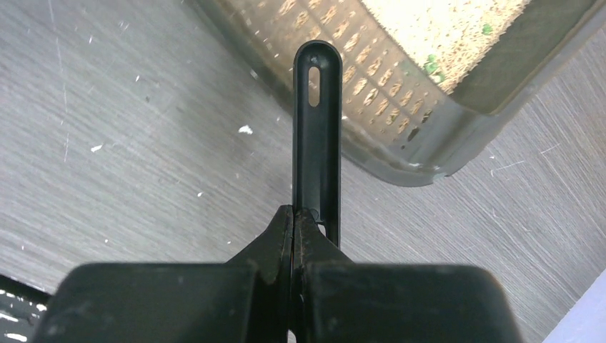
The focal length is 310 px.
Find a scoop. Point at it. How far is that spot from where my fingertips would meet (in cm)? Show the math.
Where the fingertips would meet: at (293, 213), depth ≈ 14.9 cm
Scoop: at (316, 143), depth ≈ 13.9 cm
Ahead = object depth − fingertip depth = 13.9 − 14.9 = -1.0 cm
Right of the fingertips ≈ 1.1 cm
Down from the fingertips ≈ -3.2 cm
Total distance = √(ahead² + right² + down²) = √((-1.0)² + 1.1² + (-3.2)²) = 3.5 cm
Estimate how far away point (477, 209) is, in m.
0.334
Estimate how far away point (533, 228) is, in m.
0.368
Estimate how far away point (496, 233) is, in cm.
35.2
